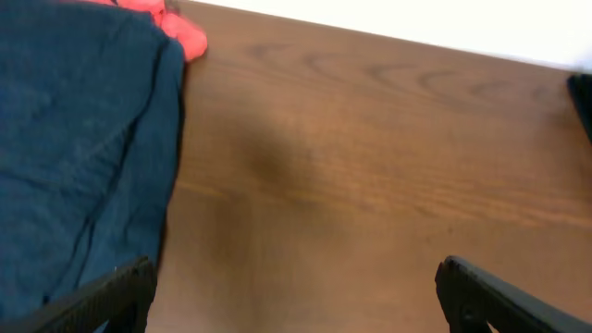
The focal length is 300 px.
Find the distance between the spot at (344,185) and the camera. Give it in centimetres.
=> approx. 39.6 centimetres
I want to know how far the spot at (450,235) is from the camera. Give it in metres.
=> approx. 0.392 metres
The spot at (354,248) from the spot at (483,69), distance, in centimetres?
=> approx. 44.5 centimetres
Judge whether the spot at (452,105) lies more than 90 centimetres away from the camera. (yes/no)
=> no
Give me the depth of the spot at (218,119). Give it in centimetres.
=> approx. 40.5 centimetres
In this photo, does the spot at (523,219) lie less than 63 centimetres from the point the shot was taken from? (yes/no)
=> yes
